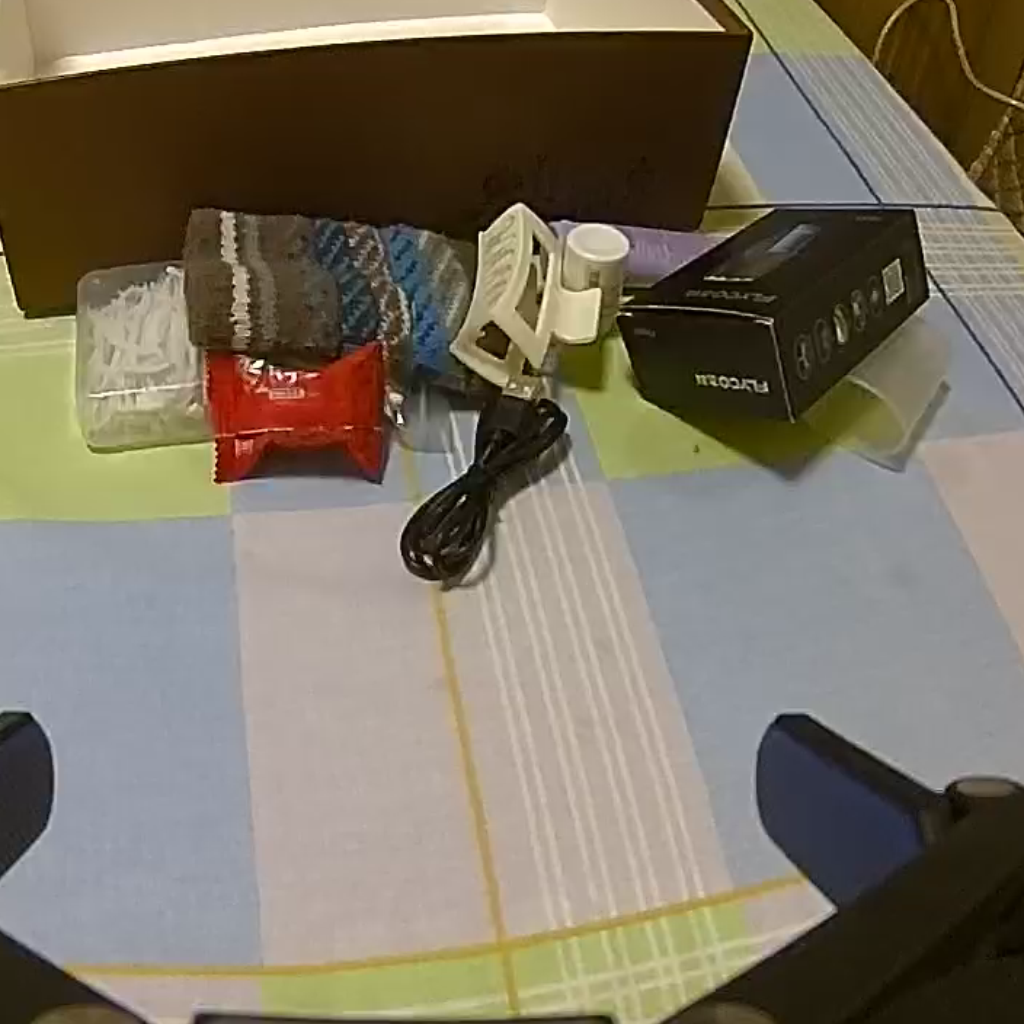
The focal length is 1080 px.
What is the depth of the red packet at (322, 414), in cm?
41.0
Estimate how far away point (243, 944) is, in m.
0.294
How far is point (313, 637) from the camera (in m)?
0.367
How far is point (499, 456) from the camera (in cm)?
40.4
